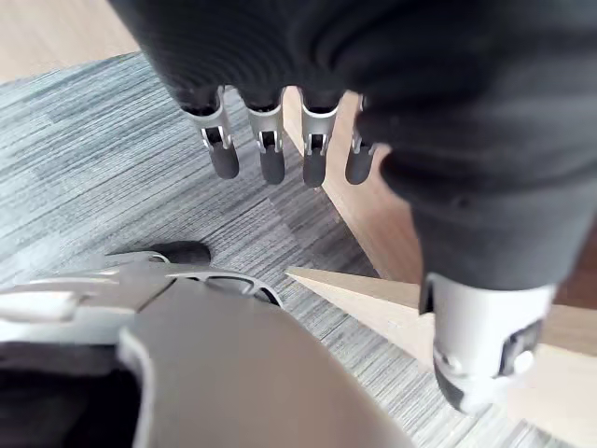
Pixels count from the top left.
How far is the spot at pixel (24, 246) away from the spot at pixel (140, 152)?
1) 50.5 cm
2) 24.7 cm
2) 24.7 cm
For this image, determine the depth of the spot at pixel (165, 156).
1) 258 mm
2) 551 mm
2) 551 mm
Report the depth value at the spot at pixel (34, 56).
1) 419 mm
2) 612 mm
1) 419 mm
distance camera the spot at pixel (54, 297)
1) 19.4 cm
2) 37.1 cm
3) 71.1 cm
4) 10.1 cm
4) 10.1 cm
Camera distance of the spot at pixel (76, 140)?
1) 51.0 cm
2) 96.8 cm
1) 51.0 cm
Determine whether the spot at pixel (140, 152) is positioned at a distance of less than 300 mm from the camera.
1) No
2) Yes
1) No
